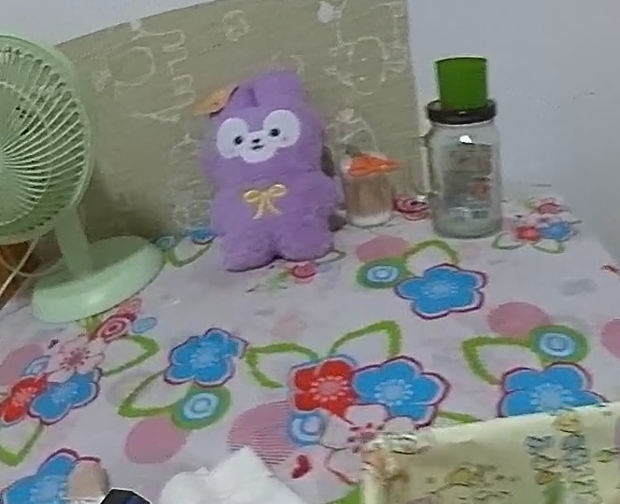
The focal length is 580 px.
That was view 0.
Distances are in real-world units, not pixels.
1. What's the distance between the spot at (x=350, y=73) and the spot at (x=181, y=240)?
294 millimeters
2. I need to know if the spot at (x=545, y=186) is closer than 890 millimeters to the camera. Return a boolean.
true
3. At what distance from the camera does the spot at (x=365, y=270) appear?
572 millimeters
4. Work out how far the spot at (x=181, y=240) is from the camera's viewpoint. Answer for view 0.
730 millimeters
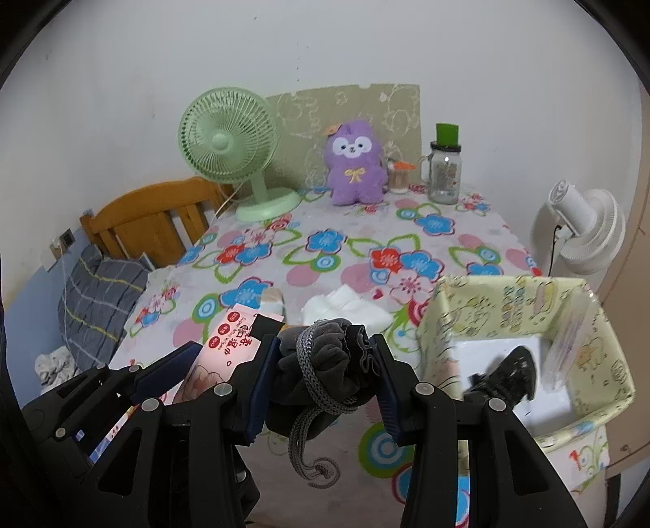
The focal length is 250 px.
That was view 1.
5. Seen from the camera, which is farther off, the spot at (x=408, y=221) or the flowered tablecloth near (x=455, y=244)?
the spot at (x=408, y=221)
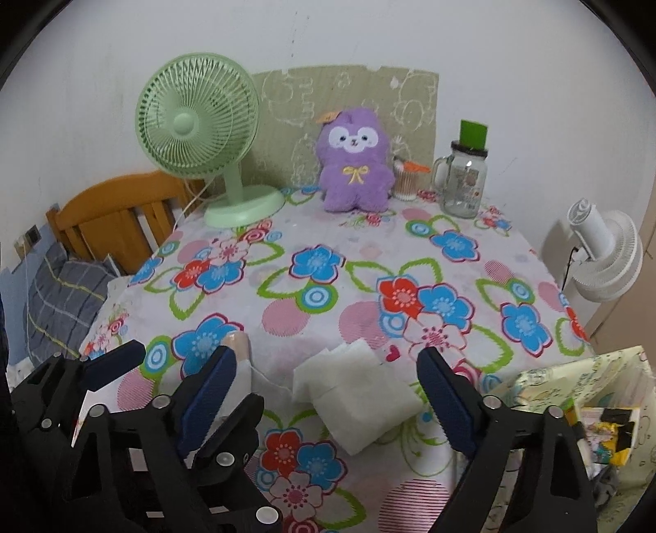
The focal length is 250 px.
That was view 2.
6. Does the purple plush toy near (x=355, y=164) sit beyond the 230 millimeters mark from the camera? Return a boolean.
true
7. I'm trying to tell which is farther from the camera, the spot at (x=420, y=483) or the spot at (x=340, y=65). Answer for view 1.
the spot at (x=340, y=65)
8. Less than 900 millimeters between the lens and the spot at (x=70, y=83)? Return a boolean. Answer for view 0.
true
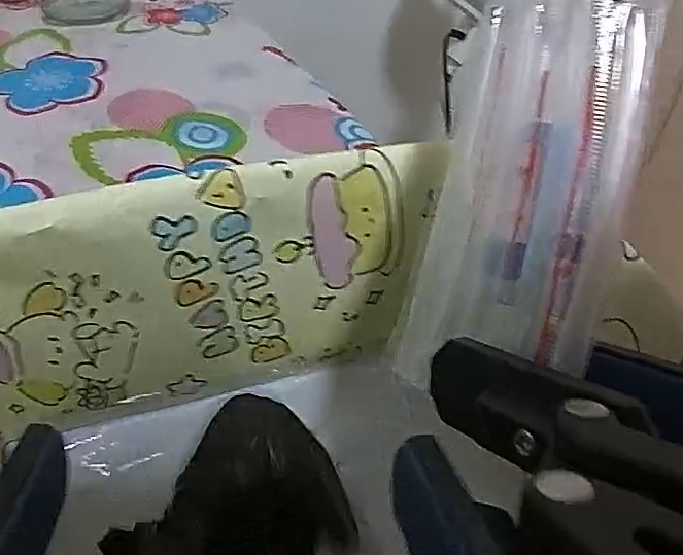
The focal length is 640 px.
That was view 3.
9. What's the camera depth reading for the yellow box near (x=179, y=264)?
162 millimeters
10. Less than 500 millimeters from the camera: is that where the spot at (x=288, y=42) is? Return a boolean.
false
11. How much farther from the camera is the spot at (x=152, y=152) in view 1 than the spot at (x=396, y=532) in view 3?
433 millimeters
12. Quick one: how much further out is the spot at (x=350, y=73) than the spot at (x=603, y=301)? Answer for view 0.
211 millimeters
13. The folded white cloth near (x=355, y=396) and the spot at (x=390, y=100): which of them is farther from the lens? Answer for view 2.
the spot at (x=390, y=100)
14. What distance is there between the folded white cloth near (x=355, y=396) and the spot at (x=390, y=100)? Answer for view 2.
529 millimeters
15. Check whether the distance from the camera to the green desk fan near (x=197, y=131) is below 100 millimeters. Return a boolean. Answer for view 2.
false
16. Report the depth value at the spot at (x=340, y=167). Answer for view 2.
411 millimeters
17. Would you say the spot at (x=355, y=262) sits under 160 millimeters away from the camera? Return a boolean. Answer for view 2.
false
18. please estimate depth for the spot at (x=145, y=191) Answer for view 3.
148 millimeters
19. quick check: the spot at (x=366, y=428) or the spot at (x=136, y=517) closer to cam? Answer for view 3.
the spot at (x=136, y=517)
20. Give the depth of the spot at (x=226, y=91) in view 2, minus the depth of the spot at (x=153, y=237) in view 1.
-582 millimeters
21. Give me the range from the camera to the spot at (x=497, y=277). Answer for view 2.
297 millimeters
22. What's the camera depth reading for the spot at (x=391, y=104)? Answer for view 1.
502 millimeters
